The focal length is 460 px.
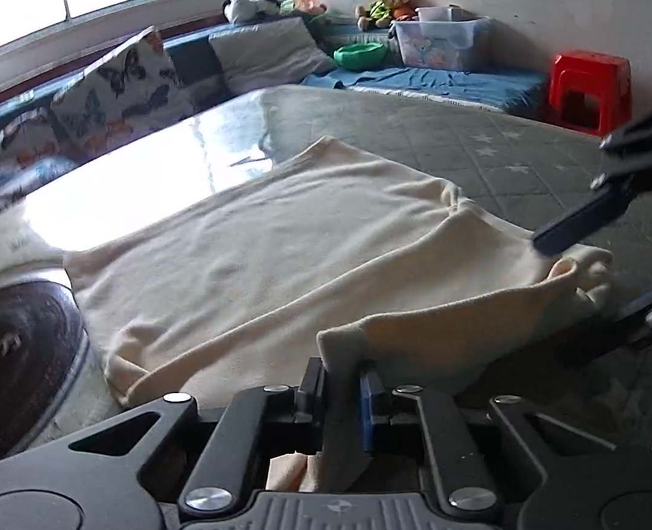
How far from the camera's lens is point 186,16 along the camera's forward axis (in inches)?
101.88

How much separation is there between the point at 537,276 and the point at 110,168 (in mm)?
535

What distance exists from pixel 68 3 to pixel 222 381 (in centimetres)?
301.6

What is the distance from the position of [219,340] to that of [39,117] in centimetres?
194.4

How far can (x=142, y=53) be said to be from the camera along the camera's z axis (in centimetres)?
179.7

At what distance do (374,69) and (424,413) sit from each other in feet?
7.376

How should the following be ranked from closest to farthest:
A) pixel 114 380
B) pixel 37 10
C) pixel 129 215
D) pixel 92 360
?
pixel 114 380
pixel 92 360
pixel 129 215
pixel 37 10

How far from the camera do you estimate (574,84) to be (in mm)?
1426

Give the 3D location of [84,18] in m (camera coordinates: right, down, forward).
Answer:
(-1.505, -1.508, 2.179)

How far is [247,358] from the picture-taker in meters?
0.207

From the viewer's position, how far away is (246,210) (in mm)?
355

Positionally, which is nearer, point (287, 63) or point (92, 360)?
point (92, 360)

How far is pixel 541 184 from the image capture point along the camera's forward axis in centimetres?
33.4

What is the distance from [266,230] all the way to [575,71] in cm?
161.3

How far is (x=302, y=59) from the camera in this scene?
219.4 centimetres

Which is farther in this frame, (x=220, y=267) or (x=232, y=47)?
(x=232, y=47)

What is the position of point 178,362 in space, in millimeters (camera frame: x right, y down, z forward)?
(-71, 47, 205)

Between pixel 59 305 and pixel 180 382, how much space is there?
17.1 centimetres

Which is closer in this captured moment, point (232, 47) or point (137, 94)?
point (137, 94)

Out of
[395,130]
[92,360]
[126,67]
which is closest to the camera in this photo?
[92,360]

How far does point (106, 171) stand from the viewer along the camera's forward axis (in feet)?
1.790

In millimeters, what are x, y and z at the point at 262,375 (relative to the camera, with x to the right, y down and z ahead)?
(-29, 50, 198)

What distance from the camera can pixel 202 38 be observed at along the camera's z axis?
2043mm
